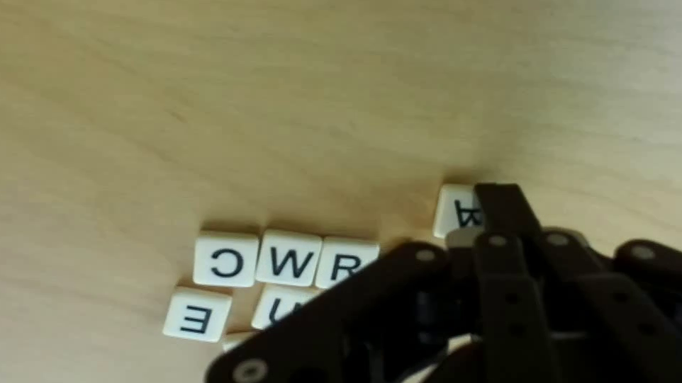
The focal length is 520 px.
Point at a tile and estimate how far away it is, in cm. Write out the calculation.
Pixel: (200, 308)
Opposite edges: (168, 310), (226, 320)
Size in the image = √((226 − 168)² + (320 − 310)²) = 59 px
Actual size ≈ 1.9 cm
Depth = focal length × actual size / size in the image = 520 × 1.9 / 59 = 16.7 cm
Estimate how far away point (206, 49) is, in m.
0.14
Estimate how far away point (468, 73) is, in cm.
15.4
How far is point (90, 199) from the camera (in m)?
0.15
